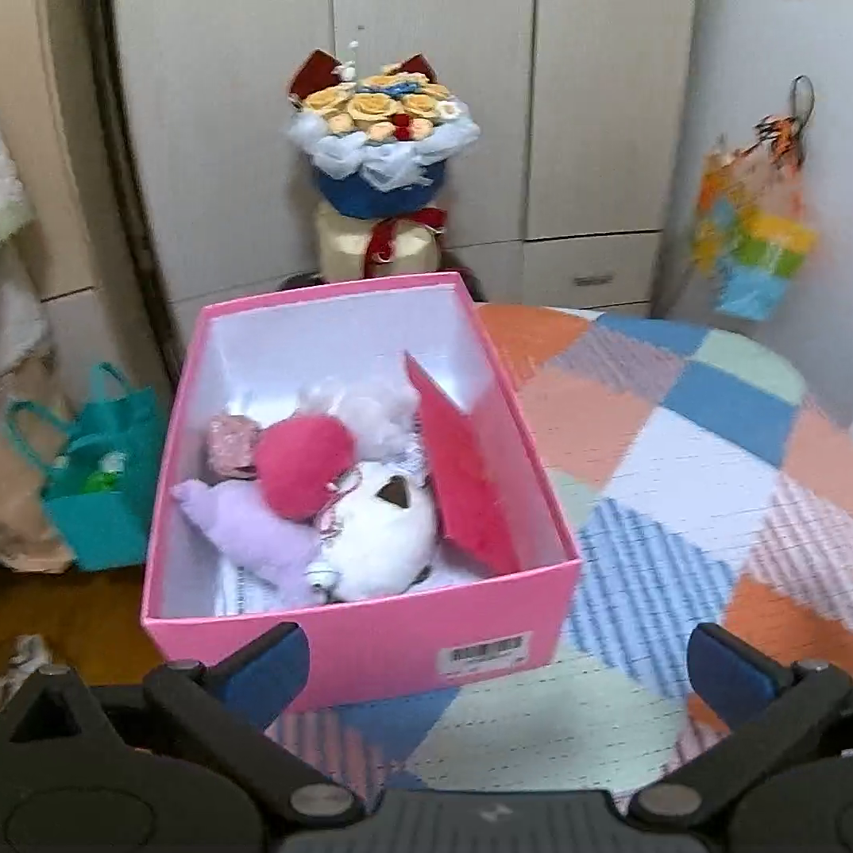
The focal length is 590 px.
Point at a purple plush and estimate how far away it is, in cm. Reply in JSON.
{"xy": [231, 511], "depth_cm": 31.6}
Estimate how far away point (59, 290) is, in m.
0.915
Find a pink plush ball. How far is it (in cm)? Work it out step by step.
Position in the image: (302, 453)
Opposite edges: (268, 505), (330, 416)
Size in the image = sqrt((330 - 268)**2 + (505 - 416)**2) = 108 px
Real size ~ 6.2 cm
Depth = focal length * real size / size in the image = 590 * 6.2 / 108 = 33.9 cm
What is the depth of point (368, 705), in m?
0.318
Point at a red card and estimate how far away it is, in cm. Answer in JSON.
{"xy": [465, 492], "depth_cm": 36.8}
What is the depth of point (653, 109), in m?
0.986
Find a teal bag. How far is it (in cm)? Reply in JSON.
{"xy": [103, 471], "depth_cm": 91.7}
